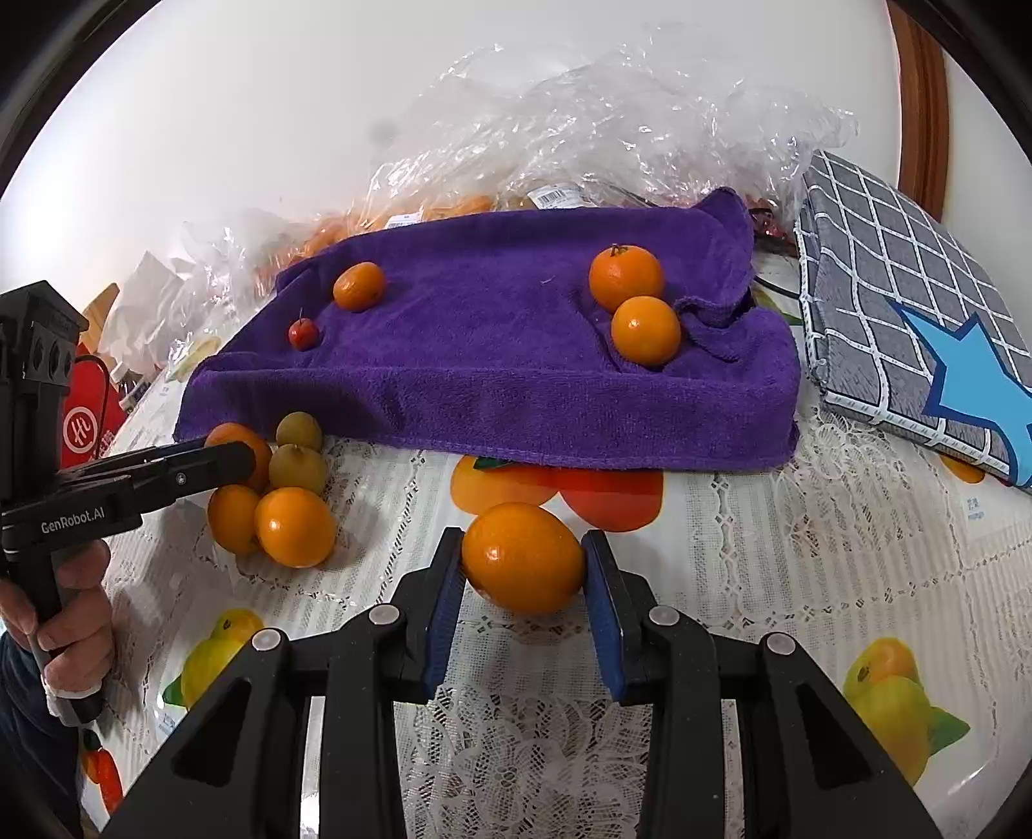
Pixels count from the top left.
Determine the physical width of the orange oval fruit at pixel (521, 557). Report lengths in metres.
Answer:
0.035 m
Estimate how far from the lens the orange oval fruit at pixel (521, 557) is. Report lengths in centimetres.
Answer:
9.9 cm
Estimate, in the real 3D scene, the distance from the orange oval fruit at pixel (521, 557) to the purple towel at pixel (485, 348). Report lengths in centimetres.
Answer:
14.0 cm
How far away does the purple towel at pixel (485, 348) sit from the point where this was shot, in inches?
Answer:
8.3 in
